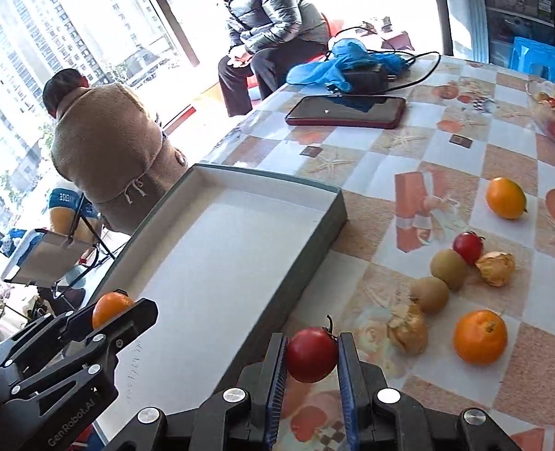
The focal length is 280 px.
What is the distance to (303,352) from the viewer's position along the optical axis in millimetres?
101

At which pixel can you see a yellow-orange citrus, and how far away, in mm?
(506, 197), 171 mm

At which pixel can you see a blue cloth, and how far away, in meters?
[342, 68], 0.382 meters

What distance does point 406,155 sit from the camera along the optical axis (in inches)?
10.69

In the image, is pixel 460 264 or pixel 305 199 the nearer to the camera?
pixel 460 264

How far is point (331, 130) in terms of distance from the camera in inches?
13.74

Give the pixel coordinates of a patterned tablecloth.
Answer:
(553,369)

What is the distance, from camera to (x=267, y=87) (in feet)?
3.999

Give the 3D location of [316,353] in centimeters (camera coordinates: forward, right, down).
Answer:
(10.1, 1.5, 4.9)

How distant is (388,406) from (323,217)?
157 millimetres

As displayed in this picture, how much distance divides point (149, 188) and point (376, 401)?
0.959 meters

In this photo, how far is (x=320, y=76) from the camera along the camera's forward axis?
0.420 metres

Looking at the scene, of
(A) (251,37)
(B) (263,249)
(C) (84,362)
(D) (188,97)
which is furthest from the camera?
(D) (188,97)

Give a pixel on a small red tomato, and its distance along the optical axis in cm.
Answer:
[312, 353], 10.1 cm

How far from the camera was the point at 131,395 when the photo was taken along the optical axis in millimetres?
207

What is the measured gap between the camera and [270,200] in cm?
29.5

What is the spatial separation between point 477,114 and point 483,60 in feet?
4.337

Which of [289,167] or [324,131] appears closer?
[289,167]

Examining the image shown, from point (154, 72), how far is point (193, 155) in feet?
3.127

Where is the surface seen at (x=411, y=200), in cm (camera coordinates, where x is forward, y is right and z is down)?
(23.2, 11.7, -2.5)

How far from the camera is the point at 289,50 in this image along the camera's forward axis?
3.801 feet
